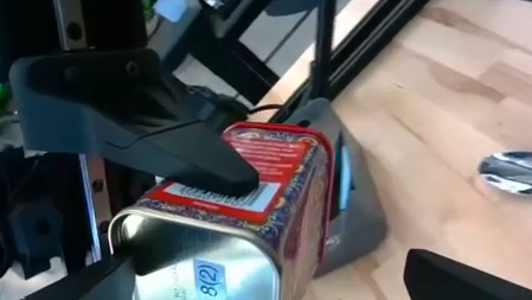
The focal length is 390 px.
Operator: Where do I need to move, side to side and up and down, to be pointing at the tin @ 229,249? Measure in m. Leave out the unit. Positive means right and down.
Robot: -0.011, -0.011
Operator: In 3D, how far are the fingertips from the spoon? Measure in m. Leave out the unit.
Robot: 0.328
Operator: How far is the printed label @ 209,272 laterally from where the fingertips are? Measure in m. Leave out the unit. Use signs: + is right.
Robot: -0.017
